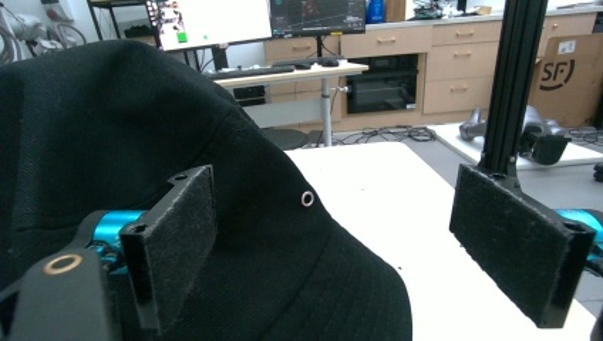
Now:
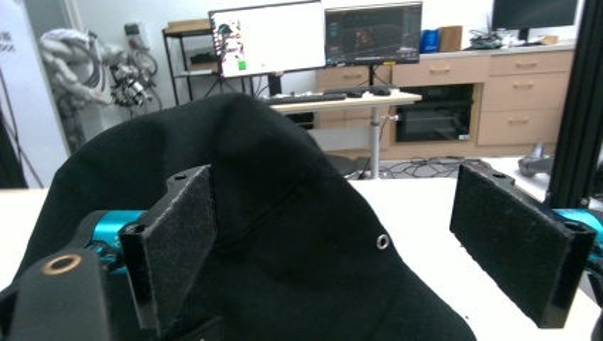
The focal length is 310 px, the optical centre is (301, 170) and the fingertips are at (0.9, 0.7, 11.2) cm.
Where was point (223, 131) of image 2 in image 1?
[113, 84]
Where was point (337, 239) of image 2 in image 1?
[256, 198]
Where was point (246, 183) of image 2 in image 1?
[148, 143]
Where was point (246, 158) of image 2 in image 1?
[144, 114]
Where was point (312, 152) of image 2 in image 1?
[220, 104]
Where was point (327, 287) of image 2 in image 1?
[249, 250]
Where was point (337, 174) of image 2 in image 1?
[251, 127]
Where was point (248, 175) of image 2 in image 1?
[148, 134]
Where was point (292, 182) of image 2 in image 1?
[201, 139]
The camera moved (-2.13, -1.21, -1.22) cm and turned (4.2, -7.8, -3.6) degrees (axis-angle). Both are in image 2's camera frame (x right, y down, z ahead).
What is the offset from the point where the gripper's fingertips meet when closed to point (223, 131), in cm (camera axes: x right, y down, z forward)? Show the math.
In image 1: (113, 84)
Lens distortion: small
With the camera's turn undone = (113, 84) rotated by (-4.2, 7.8, 3.6) degrees = (174, 104)
Shift in x = 174 - 223 = -49 px
Pixels from centre = 174 - 301 = -127 px
Depth = (focal length · move right - pixels from centre · move ahead) / shift = (310 · (-2.13) - (-127) · (-1.22)) / (-49) = (-660.3 - 154.94) / (-49) = -815.24 / (-49) = 16.6 cm
Right of the camera = (x - centre x) · depth / focal length = (223 - 301) · 16.6 / 310 = -4.2 cm
Down from the camera = (y - centre y) · depth / focal length = (131 - 170) · 16.6 / 310 = -2.1 cm
From the fingertips = (right, down, depth) - fingertips = (-4.2, -2.1, 16.6) - (0.9, 0.7, 11.2) = (-5.1, -2.8, 5.4) cm
Between the fingers? no
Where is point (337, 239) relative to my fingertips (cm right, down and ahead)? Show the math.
In image 1: (256, 198)
Lens distortion: small
With the camera's turn undone = (256, 198) rotated by (-4.2, 7.8, 3.6) degrees = (296, 219)
Shift in x = 296 - 337 = -41 px
Pixels from centre = 296 - 301 = -5 px
Depth = (focal length · move right - pixels from centre · move ahead) / shift = (310 · (-2.13) - (-5) · (-1.22)) / (-41) = (-660.3 - 6.1) / (-41) = -666.4 / (-41) = 16.3 cm
Right of the camera = (x - centre x) · depth / focal length = (337 - 301) · 16.3 / 310 = 1.9 cm
Down from the camera = (y - centre y) · depth / focal length = (239 - 170) · 16.3 / 310 = 3.6 cm
From the fingertips = (right, down, depth) - fingertips = (1.9, 3.6, 16.3) - (0.9, 0.7, 11.2) = (1.0, 2.9, 5.1) cm
Between the fingers? no
